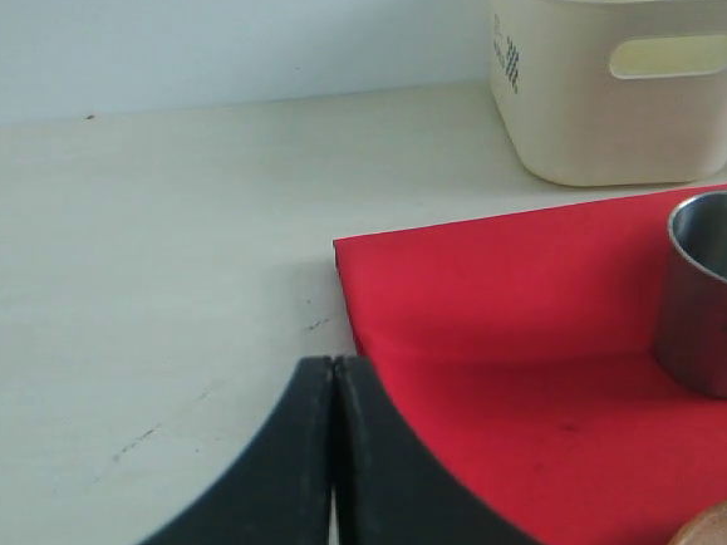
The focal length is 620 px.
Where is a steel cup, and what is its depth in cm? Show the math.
Position in the image: (700, 290)
Opposite edges: (693, 197), (693, 388)
Span in pixels = 388 - 197 = 191 px
Real span ≈ 9.4 cm
Distance = focal length * real span / span in pixels = 620 * 9.4 / 191 = 30.5 cm
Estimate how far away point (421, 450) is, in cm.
8.3
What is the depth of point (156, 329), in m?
0.39
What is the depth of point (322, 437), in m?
0.09
